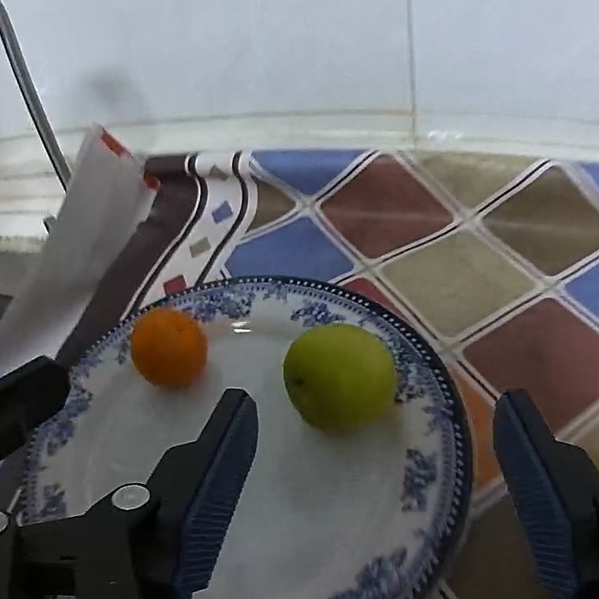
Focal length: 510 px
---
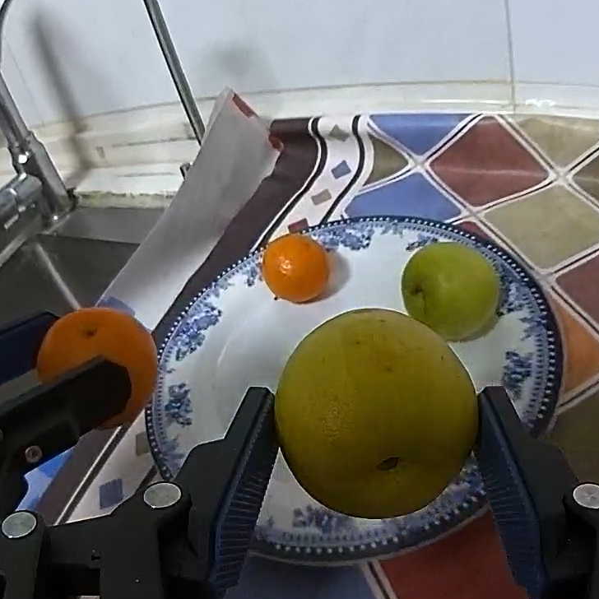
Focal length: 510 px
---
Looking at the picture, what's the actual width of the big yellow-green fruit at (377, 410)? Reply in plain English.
It measures about 48 millimetres.
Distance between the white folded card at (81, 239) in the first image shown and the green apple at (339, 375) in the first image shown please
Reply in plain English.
About 213 millimetres apart.
